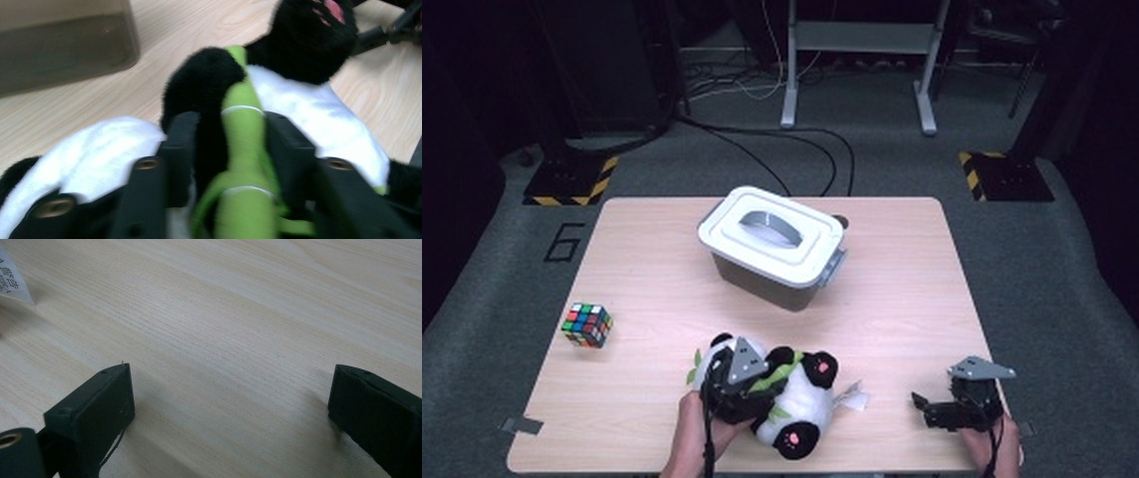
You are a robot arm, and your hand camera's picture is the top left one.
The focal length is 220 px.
Camera distance of pixel <53, 106>? Use cm.
Answer: 22.8 cm
Could you check which is nearer to the camera, pixel <335, 65> or pixel <42, 129>?
Answer: pixel <335, 65>
In this picture, how far from the camera is pixel <98, 96>? Use cm.
Answer: 23.5 cm
what depth is pixel <187, 127> at
Use cm.
Answer: 9.0 cm
Please determine how far apart pixel <98, 96> and pixel <335, 65> are. Use cm.
Answer: 22.5 cm
Work out how far pixel <402, 67> is from the camera's viewpoint. Use cm.
Answer: 26.4 cm
Check whether the distance from the camera to pixel <10, 107> is below 14 cm. True or false?
Answer: false
Now find how far pixel <10, 107> is from pixel <402, 67>. Use cm.
Answer: 45.3 cm
